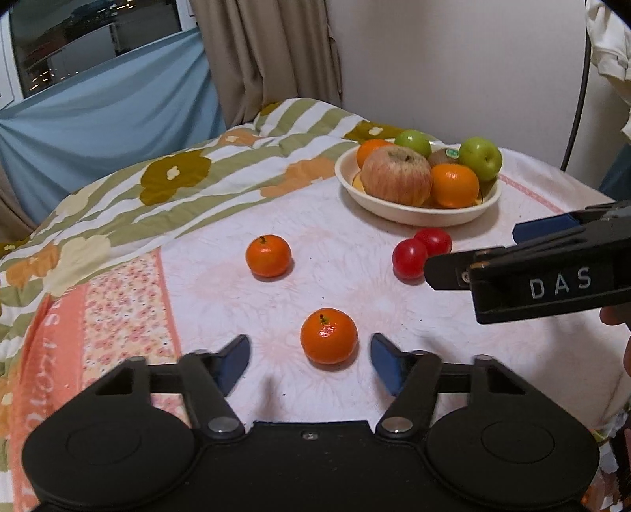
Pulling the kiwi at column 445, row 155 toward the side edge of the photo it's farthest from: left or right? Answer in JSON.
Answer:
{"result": "left"}
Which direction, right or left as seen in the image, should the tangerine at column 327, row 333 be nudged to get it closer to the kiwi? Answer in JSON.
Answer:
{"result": "right"}
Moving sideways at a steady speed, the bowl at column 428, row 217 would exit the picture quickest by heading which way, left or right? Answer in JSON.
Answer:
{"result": "right"}
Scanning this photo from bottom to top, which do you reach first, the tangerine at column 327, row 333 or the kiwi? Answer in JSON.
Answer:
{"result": "the tangerine"}
